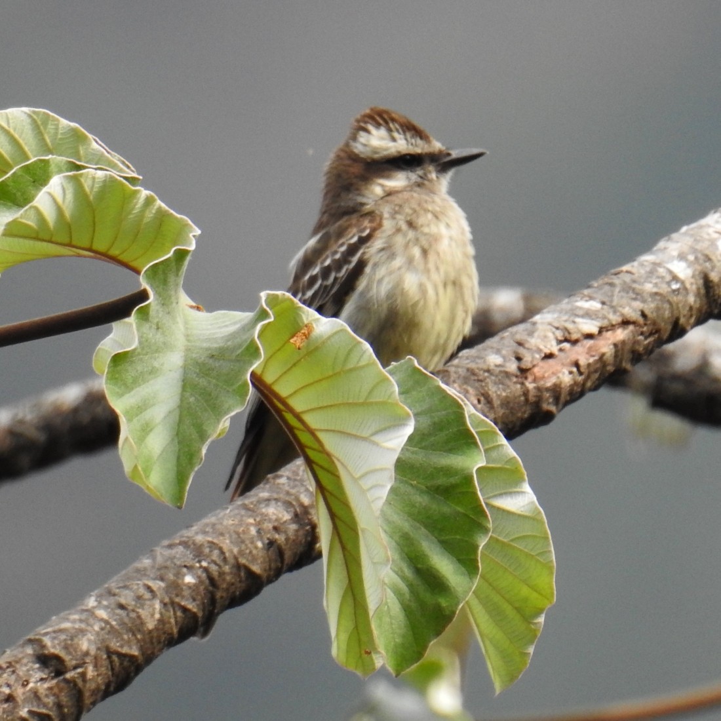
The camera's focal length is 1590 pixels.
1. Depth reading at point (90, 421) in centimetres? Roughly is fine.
In camera coordinates, point (90, 421) has a depth of 48 cm.
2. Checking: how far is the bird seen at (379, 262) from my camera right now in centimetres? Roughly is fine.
As far as I can tell, the bird seen at (379, 262) is 49 cm from the camera.
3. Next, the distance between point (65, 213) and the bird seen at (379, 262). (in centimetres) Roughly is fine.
The Euclidean distance from point (65, 213) to the bird seen at (379, 262) measures 23 cm.
